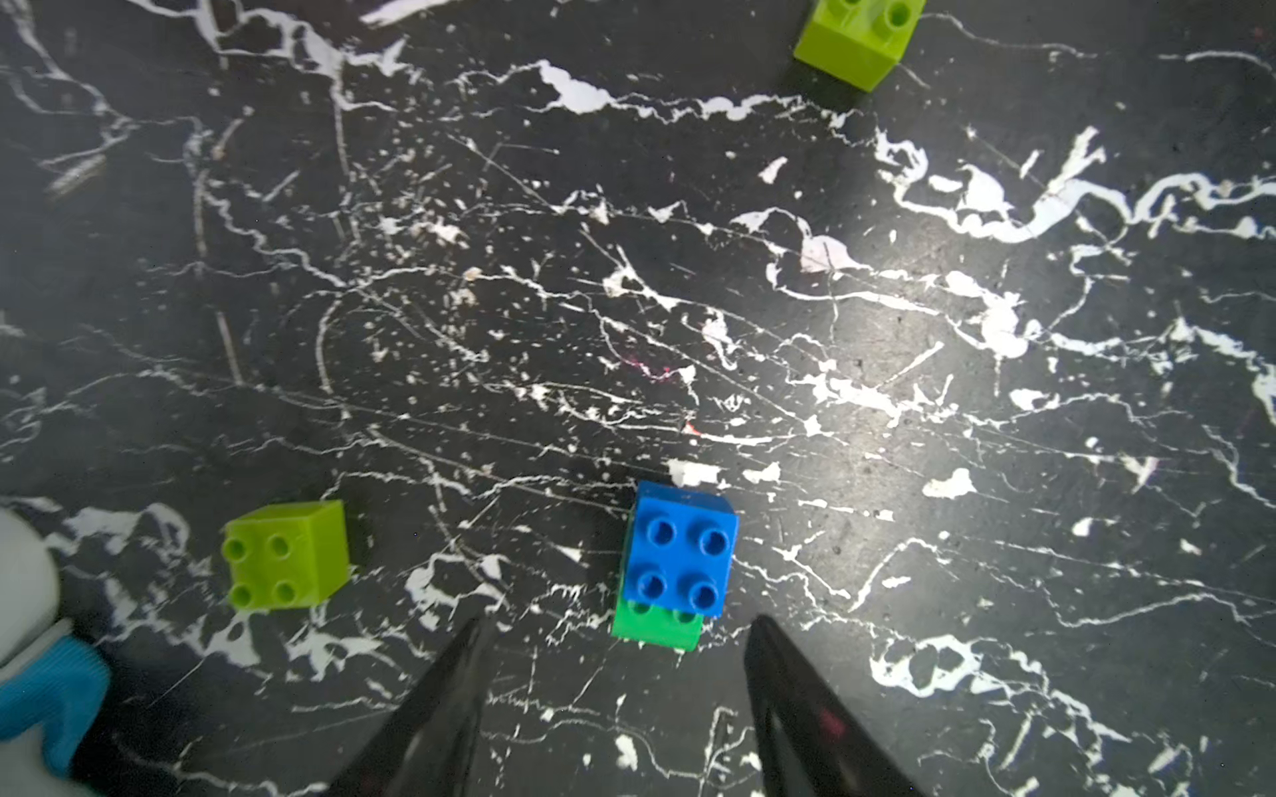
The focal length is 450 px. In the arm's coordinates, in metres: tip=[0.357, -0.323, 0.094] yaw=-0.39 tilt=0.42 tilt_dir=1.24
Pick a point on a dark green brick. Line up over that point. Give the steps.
Dark green brick: pixel (656, 623)
Spot straight below the gripper: (628, 557)
Offset right in the picture ≈ 0.010 m
Offset up in the picture ≈ -0.030 m
Picture right, in the arm's axes = (cos(yaw), sin(yaw)) = (cos(-0.39), sin(-0.39)) = (0.925, -0.380)
Picture up, in the arm's axes = (-sin(yaw), cos(yaw)) = (0.380, 0.925)
Move = offset right · picture right + offset up · picture up = 0.010 · (0.925, -0.380) + (-0.030) · (0.380, 0.925) = (-0.002, -0.032) m
Target = tip + move = (0.357, -0.323) + (-0.002, -0.032) = (0.355, -0.355) m
Distance to move = √((-0.002)² + (-0.032)²) = 0.032 m
Lined up before moving (within 0.02 m)? 0.032 ≥ 0.02, so no
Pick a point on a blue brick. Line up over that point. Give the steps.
Blue brick: pixel (681, 548)
Spot straight below the gripper: (628, 557)
Offset right in the picture ≈ 0.016 m
Offset up in the picture ≈ 0.002 m
Picture right, in the arm's axes = (cos(yaw), sin(yaw)) = (cos(-0.39), sin(-0.39)) = (0.925, -0.380)
Picture up, in the arm's axes = (-sin(yaw), cos(yaw)) = (0.380, 0.925)
Move = offset right · picture right + offset up · picture up = 0.016 · (0.925, -0.380) + 0.002 · (0.380, 0.925) = (0.016, -0.004) m
Target = tip + move = (0.357, -0.323) + (0.016, -0.004) = (0.373, -0.327) m
Distance to move = √(0.016² + (-0.004)²) = 0.016 m
Lined up before moving (within 0.02 m)? 0.016 < 0.02, so yes
